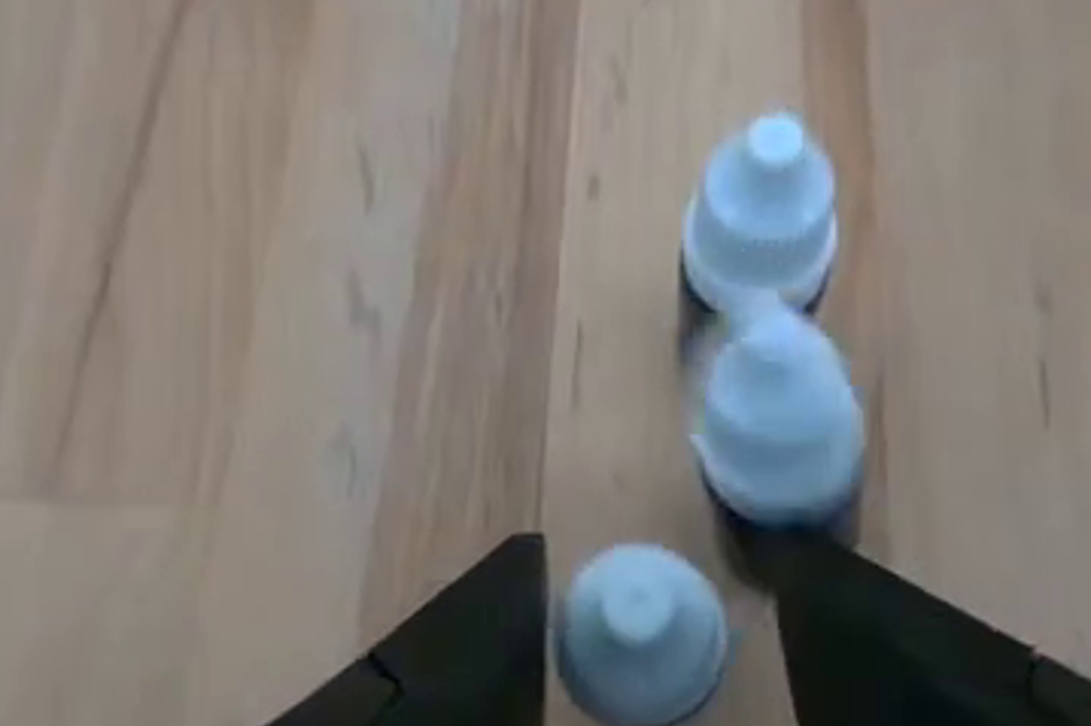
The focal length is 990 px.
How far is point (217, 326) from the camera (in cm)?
15.1
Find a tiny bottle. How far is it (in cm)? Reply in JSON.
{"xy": [758, 229], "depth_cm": 10.7}
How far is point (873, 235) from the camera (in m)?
0.147
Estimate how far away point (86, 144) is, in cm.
16.5
